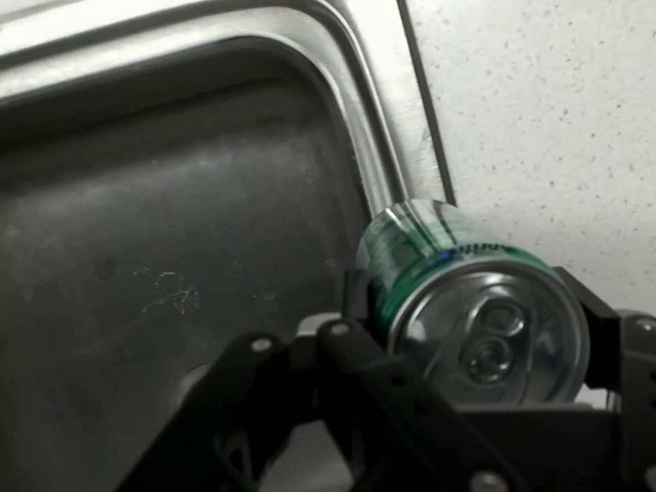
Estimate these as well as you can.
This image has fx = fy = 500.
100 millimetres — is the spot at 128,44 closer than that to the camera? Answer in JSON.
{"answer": false}

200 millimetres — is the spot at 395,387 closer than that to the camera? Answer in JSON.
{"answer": true}

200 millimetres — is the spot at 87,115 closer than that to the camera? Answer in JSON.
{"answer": false}

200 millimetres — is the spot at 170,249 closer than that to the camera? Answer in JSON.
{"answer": false}

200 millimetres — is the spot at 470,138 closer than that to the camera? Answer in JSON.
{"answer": false}

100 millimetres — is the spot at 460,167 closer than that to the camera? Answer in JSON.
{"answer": false}

